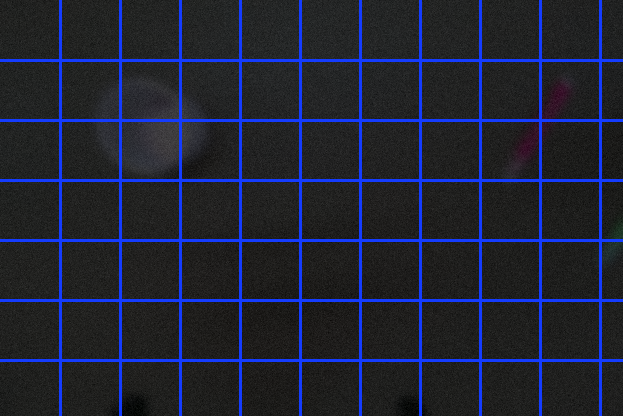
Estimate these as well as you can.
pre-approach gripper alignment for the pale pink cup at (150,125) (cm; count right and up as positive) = (-16.5, +17.3)
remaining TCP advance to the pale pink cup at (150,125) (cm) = 34.1
